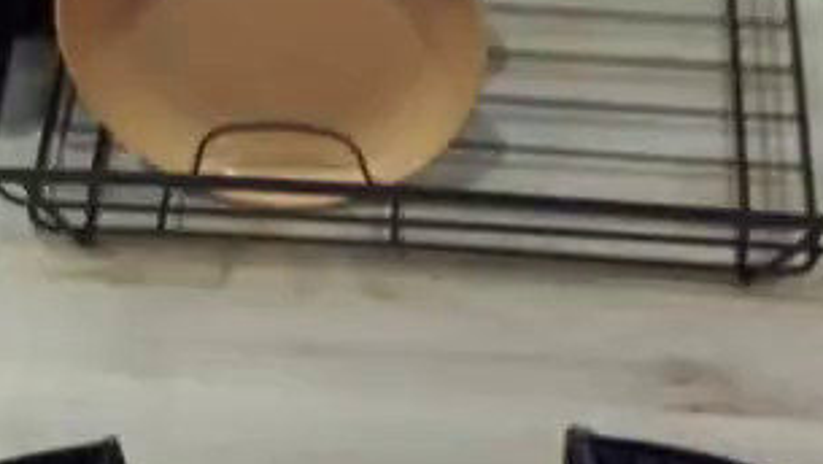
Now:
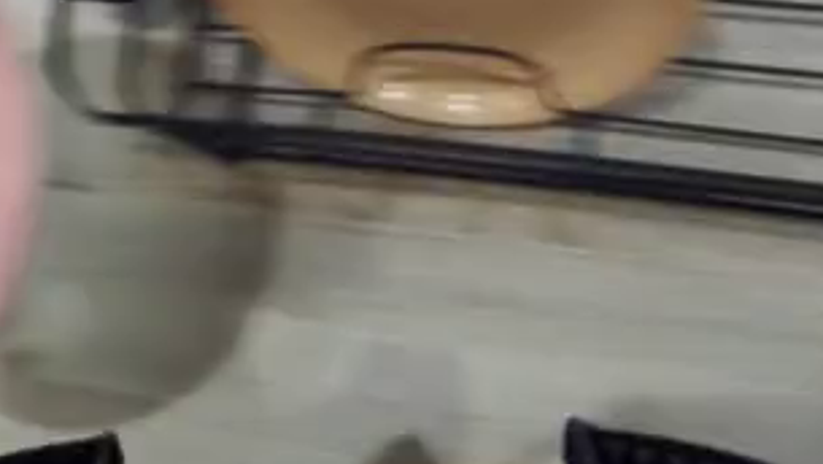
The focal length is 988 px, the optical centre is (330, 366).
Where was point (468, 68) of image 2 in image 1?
[291, 151]
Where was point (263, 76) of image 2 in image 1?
[116, 163]
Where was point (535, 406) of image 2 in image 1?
[371, 440]
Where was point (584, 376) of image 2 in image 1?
[411, 410]
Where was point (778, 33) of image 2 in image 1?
[542, 126]
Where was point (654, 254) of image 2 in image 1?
[462, 304]
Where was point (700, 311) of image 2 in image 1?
[505, 348]
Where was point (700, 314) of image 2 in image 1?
[505, 350]
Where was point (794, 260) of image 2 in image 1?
[577, 301]
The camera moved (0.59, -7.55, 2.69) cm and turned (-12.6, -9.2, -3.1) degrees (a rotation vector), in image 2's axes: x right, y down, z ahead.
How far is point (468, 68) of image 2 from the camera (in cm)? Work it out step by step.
Same point in image 1: (291, 151)
Lens distortion: small
Without the rotation = (291, 151) rotated by (12.6, 9.2, 3.1) degrees = (473, -93)
Shift in y = -93 − 68 = -161 px
Pixels from centre = -93 − 366 = -459 px
Depth = (focal length × move down − pixels from centre × move ahead) / shift = (988 × (-7.55) − (-459) × 2.69) / (-161) = (-7459.4 − (-1234.71)) / (-161) = -6224.69 / (-161) = 38.7 cm
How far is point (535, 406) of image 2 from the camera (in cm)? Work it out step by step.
Same point in image 1: (371, 440)
Lens distortion: small
Without the rotation = (371, 440) rotated by (12.6, 9.2, 3.1) degrees = (536, 227)
Shift in y = 227 − 406 = -179 px
Pixels from centre = 227 − 366 = -139 px
Depth = (focal length × move down − pixels from centre × move ahead) / shift = (988 × (-7.55) − (-139) × 2.69) / (-179) = (-7459.4 − (-373.91)) / (-179) = -7085.49 / (-179) = 39.6 cm
